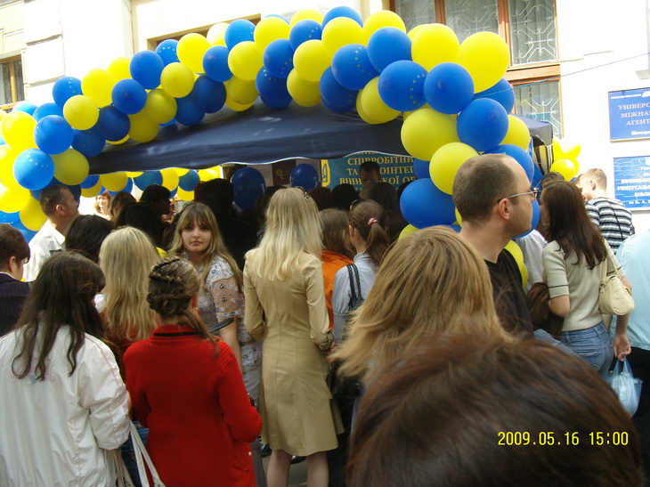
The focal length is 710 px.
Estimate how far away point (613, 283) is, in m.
3.03
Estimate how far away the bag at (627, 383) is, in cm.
325.0
